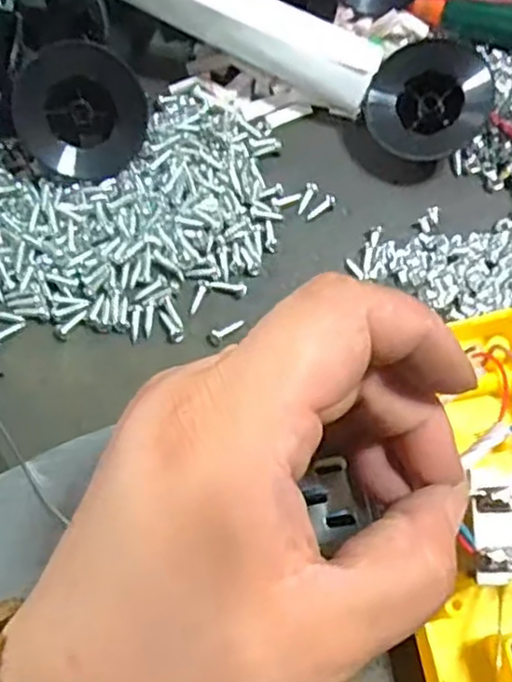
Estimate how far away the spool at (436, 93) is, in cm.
27.5
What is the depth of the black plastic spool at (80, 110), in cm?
26.5
